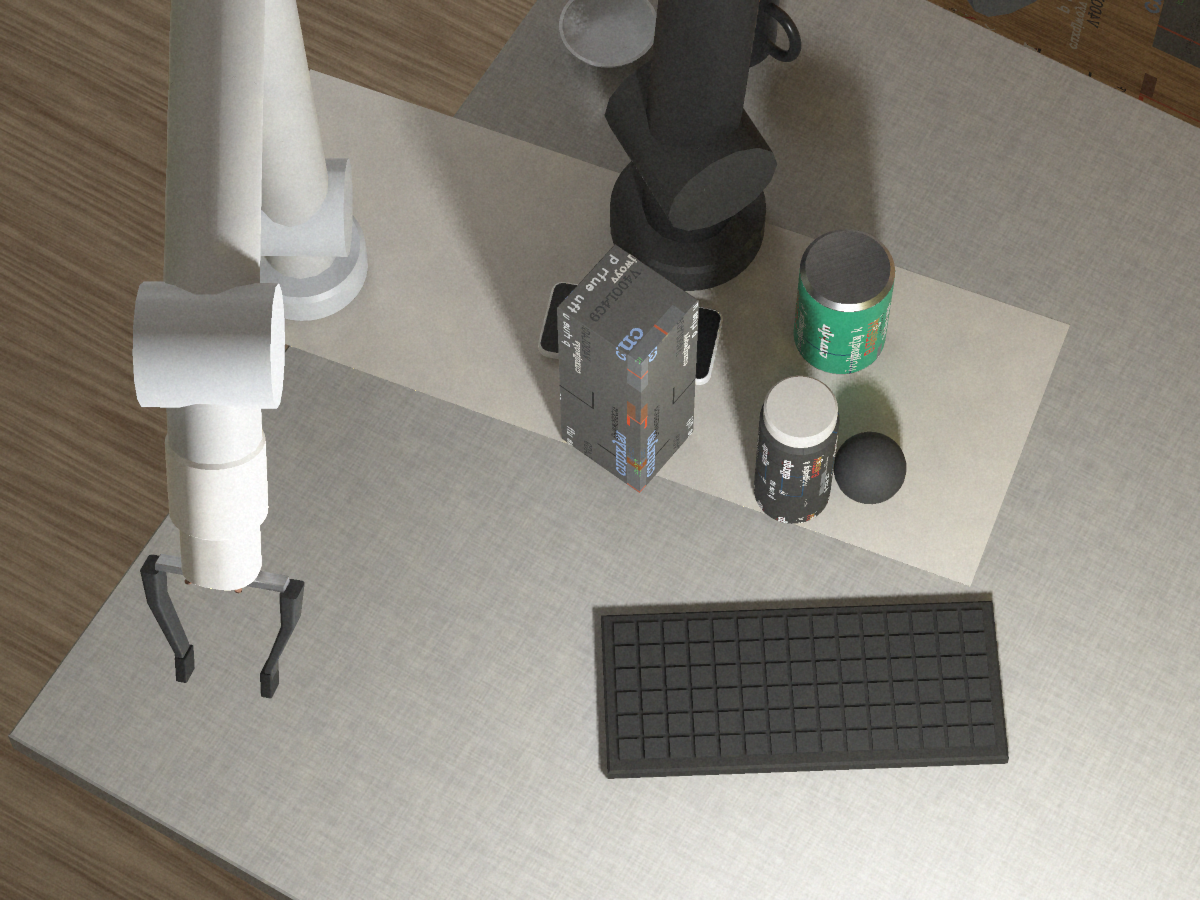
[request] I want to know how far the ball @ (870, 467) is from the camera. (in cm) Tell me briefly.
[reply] Around 246 centimeters.
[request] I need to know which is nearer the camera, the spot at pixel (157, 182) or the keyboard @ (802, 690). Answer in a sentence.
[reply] The keyboard @ (802, 690) is nearer.
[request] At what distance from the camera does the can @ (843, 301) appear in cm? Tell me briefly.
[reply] Depth: 246 centimeters.
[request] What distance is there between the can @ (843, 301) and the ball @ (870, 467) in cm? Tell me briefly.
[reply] Roughly 13 centimeters.
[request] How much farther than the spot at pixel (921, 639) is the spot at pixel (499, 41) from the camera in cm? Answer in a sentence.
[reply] The spot at pixel (499, 41) is farther by 138 centimeters.
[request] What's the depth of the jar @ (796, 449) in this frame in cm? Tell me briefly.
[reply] Around 238 centimeters.
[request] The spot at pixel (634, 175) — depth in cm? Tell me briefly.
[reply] Maybe 260 centimeters.
